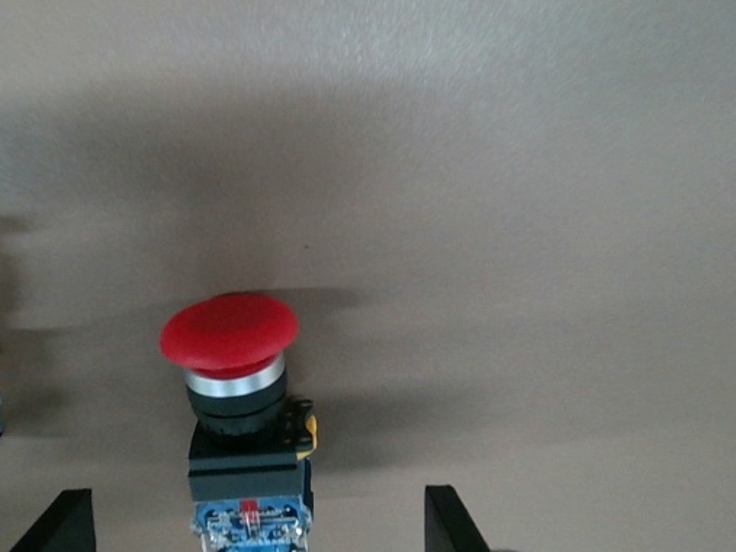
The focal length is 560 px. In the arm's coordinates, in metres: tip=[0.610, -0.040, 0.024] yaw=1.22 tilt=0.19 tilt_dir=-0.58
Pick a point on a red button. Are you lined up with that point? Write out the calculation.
Red button: at (240, 429)
Spot straight below the gripper: (260, 491)
Offset right in the picture ≈ -0.006 m
Offset up in the picture ≈ 0.020 m
Picture right, in the arm's axes = (cos(yaw), sin(yaw)) = (cos(1.22), sin(1.22)) = (0.344, 0.939)
Picture up, in the arm's axes = (-sin(yaw), cos(yaw)) = (-0.939, 0.344)
Move = offset right × picture right + offset up × picture up = -0.006 × (0.344, 0.939) + 0.020 × (-0.939, 0.344) = (-0.021, 0.001) m
New position = tip + move = (0.610, -0.040) + (-0.021, 0.001) = (0.589, -0.039) m
Length of the move = √((-0.021)² + 0.001²) = 0.021 m
Lined up (within 0.02 m)? 0.021 ≥ 0.02, so no
